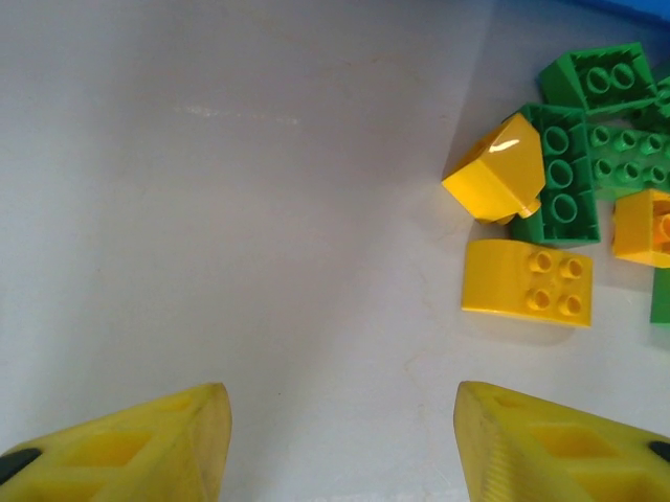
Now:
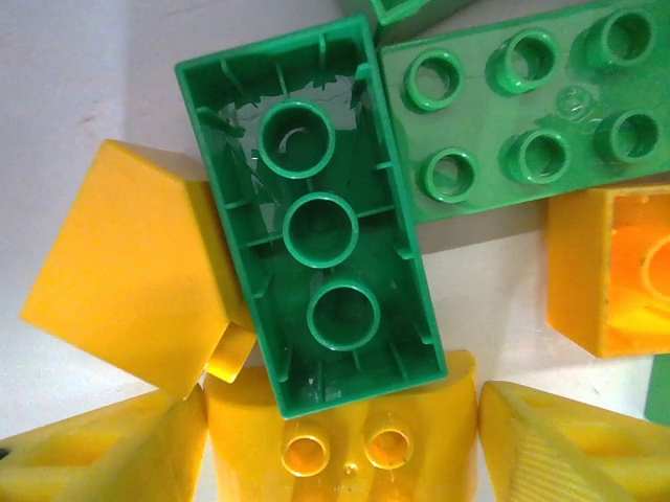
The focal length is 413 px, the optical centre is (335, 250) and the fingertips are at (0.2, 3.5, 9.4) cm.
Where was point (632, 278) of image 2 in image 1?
[656, 228]
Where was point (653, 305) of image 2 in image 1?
[664, 240]
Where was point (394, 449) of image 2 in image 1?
[574, 271]
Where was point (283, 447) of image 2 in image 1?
[536, 255]
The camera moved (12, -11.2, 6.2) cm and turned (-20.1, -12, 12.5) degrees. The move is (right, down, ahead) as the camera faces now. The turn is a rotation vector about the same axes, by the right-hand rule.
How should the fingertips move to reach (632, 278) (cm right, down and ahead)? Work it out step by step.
Match in image 1: (656, 228)
Lens distortion: small
Corrected for the turn = (656, 228) rotated by (20.1, 12, -12.5) degrees = (851, -65)
Disparity in y = -65 - 278 = -343 px
Pixels from centre = -65 - 250 = -315 px
Depth = (focal length * move down - pixels from centre * move ahead) / disparity = (413 * (-11.2) - (-315) * 6.2) / (-343) = (-4625.6 - (-1953)) / (-343) = -2672.6 / (-343) = 7.8 cm
Right of the camera = (x - centre x) * depth / focal length = (632 - 335) * 7.8 / 413 = 5.6 cm
Down from the camera = (y - centre y) * depth / focal length = (278 - 250) * 7.8 / 413 = 0.5 cm
From the fingertips = (right, down, depth) - fingertips = (5.6, 0.5, 7.8) - (0.2, 3.5, 9.4) = (5.4, -3.0, -1.6) cm
Is that point where the fingertips would close? no
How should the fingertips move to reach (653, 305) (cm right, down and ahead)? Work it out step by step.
Match in image 1: (664, 240)
Lens distortion: small
Corrected for the turn = (664, 240) rotated by (20.1, 12, -12.5) degrees = (863, -50)
Disparity in y = -50 - 305 = -355 px
Pixels from centre = -50 - 250 = -300 px
Depth = (focal length * move down - pixels from centre * move ahead) / disparity = (413 * (-11.2) - (-300) * 6.2) / (-355) = (-4625.6 - (-1860)) / (-355) = -2765.6 / (-355) = 7.8 cm
Right of the camera = (x - centre x) * depth / focal length = (653 - 335) * 7.8 / 413 = 6.0 cm
Down from the camera = (y - centre y) * depth / focal length = (305 - 250) * 7.8 / 413 = 1.0 cm
From the fingertips = (right, down, depth) - fingertips = (6.0, 1.0, 7.8) - (0.2, 3.5, 9.4) = (5.8, -2.5, -1.6) cm
Is that point where the fingertips would close? no
